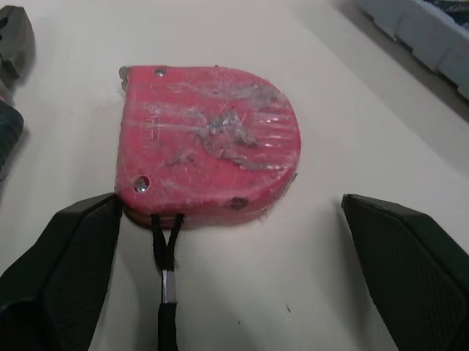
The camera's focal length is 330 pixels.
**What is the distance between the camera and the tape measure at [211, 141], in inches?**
3.9 inches.

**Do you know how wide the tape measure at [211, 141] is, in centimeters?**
5.4 centimeters.

